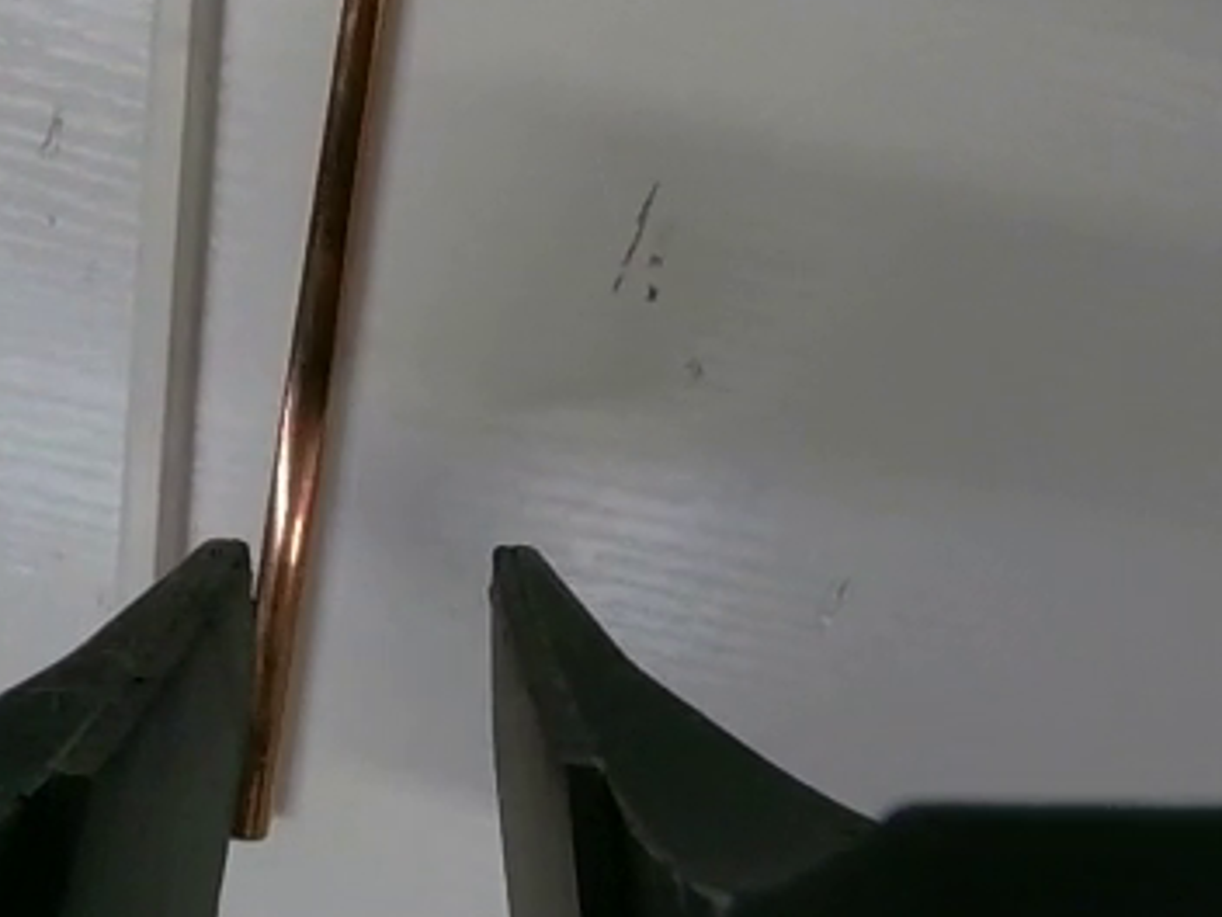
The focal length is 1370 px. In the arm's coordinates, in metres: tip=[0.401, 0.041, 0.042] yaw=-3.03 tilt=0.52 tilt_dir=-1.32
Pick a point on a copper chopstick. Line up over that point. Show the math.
Copper chopstick: at (300, 453)
Going straight down, the gripper lands at: (391, 479)
Error right in the picture ~ -0.012 m
Error up in the picture ~ 0.003 m
Picture right, in the arm's axes = (cos(yaw), sin(yaw)) = (cos(-3.03), sin(-3.03)) = (-0.994, -0.111)
Picture up, in the arm's axes = (-sin(yaw), cos(yaw)) = (0.111, -0.994)
Move = error right * picture right + error up * picture up = -0.012 * (-0.994, -0.111) + 0.003 * (0.111, -0.994) = (0.012, -0.002) m
New position = tip + move = (0.401, 0.041) + (0.012, -0.002) = (0.413, 0.039) m
Distance to move = sqrt(0.012**2 + (-0.002)**2) = 0.012 m
Already lined up (within 0.02 m)? 0.012 < 0.02, so yes
